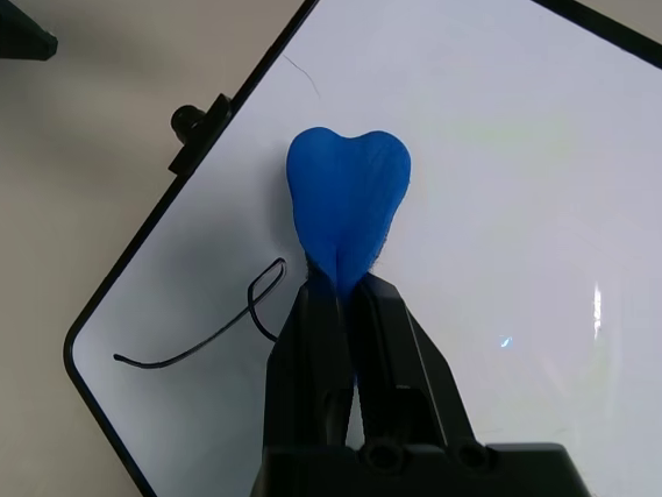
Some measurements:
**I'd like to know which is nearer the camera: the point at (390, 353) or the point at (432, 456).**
It's the point at (432, 456).

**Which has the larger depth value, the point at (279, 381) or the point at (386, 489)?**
The point at (279, 381), I'd say.

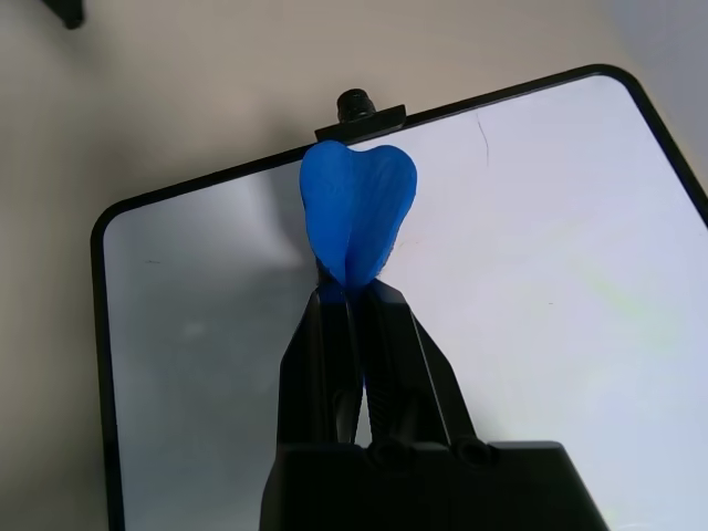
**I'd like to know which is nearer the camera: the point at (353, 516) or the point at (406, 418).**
It's the point at (353, 516).

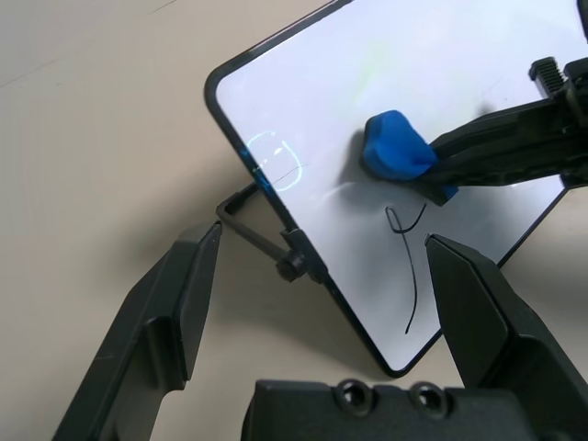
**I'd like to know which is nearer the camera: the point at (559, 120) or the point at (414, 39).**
It's the point at (559, 120).

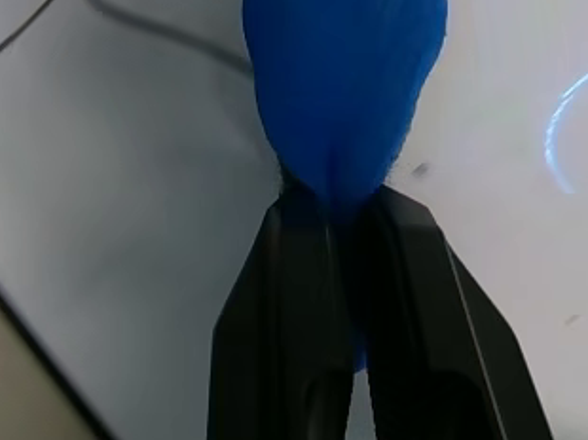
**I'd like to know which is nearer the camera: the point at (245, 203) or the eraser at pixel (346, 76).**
It's the eraser at pixel (346, 76).

